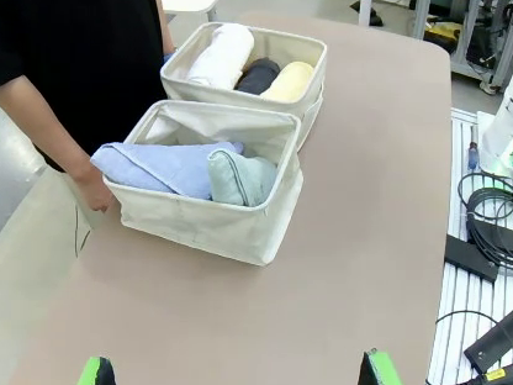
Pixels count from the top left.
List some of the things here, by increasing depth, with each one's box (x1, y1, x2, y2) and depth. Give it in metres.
light green rolled towel: [208, 149, 276, 207]; 0.620 m
white fabric storage basket: [105, 101, 303, 265]; 0.657 m
blue rolled towel: [91, 142, 243, 200]; 0.703 m
white rolled towel: [186, 23, 254, 90]; 0.808 m
yellow rolled towel: [260, 62, 314, 102]; 0.833 m
dark gray rolled towel: [236, 58, 280, 95]; 0.865 m
white fabric storage basket: [160, 23, 327, 149]; 0.875 m

